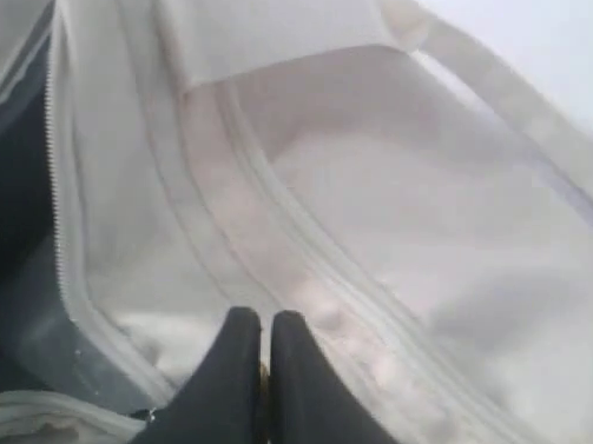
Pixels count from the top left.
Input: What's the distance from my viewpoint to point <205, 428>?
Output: The camera is 7.5 cm from point <205, 428>.
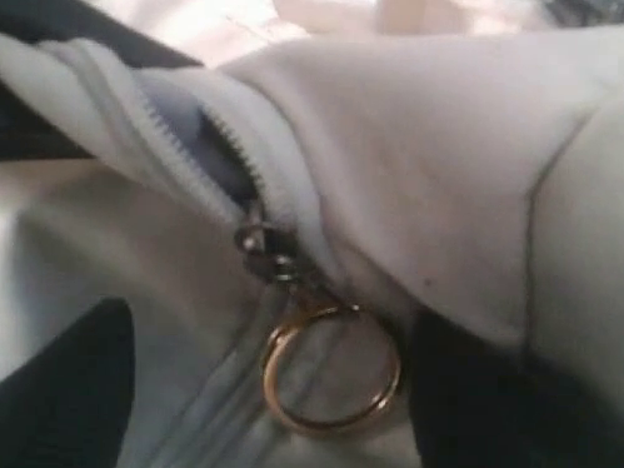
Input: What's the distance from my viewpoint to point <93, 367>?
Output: The camera is 9.4 cm from point <93, 367>.
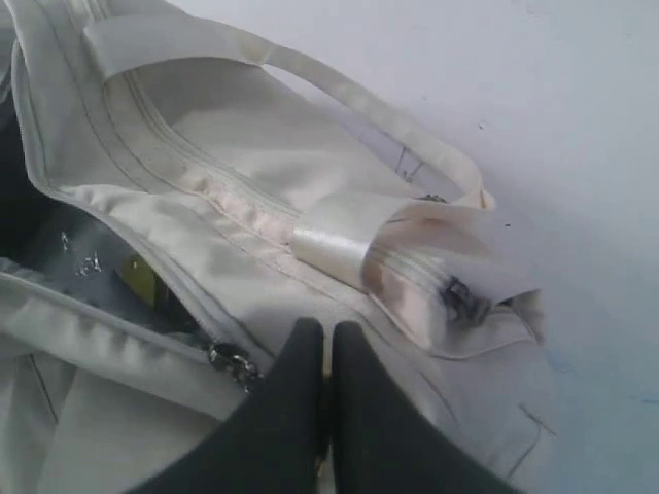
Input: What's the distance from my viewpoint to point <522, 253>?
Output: The camera is 33.1 cm from point <522, 253>.
